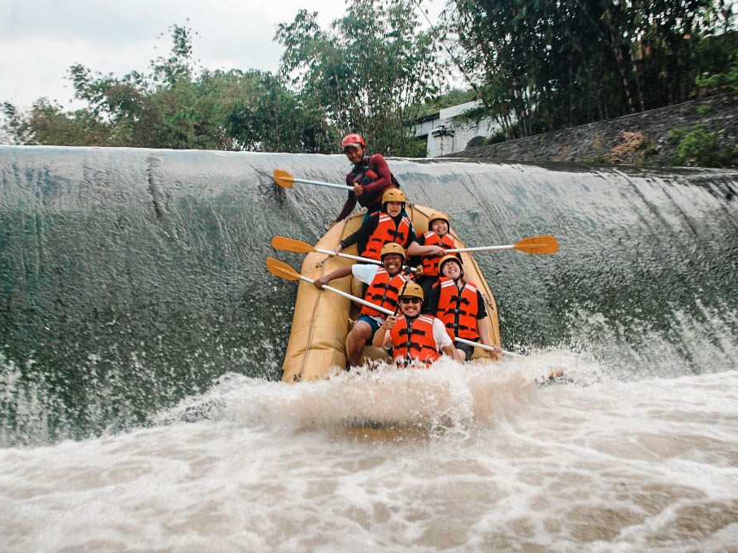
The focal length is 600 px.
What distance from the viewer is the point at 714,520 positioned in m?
2.13

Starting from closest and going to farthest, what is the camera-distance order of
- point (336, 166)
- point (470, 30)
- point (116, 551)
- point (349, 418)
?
point (116, 551) < point (349, 418) < point (336, 166) < point (470, 30)

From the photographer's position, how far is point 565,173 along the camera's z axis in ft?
19.0

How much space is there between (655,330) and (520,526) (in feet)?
11.3

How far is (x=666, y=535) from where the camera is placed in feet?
6.70

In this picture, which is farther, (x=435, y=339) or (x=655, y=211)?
(x=655, y=211)

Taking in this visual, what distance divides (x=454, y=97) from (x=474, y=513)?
22241 mm

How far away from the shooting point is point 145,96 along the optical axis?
19.1m

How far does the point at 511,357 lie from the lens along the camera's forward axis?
4.08 meters

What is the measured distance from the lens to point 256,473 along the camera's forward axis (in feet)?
8.72

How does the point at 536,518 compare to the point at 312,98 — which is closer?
the point at 536,518

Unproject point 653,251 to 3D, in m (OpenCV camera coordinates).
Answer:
(2.55, -0.23, 5.43)

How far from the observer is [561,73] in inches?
406

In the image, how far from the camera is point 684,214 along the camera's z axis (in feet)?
18.8

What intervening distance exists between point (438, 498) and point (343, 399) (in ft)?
2.85

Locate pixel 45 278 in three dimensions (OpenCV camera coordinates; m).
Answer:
(-2.01, 0.02, 3.68)

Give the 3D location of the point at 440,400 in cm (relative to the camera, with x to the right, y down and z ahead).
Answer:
(37, 65, 313)

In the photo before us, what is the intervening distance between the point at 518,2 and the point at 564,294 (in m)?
6.77

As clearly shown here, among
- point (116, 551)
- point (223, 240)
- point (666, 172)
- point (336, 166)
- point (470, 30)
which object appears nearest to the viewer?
point (116, 551)

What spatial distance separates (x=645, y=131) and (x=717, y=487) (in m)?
7.11

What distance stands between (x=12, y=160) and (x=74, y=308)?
122 centimetres

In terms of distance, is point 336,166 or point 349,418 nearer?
point 349,418

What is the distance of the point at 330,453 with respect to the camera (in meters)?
2.91
